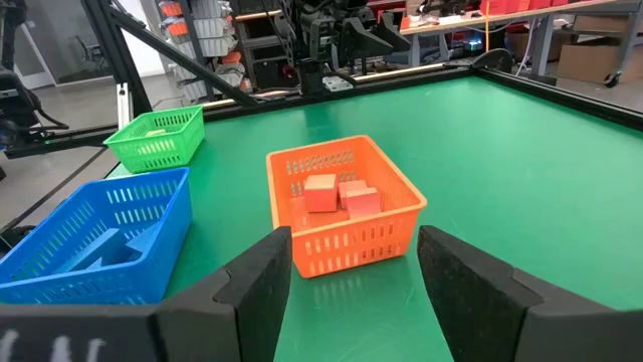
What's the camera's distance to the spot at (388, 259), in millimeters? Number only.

269

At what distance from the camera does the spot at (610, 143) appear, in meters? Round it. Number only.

0.38

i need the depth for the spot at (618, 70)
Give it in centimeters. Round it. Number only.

252

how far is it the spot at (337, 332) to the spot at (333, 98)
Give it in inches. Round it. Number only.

21

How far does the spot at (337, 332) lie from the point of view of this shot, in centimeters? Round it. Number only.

22

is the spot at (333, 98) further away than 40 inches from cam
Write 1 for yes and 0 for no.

0

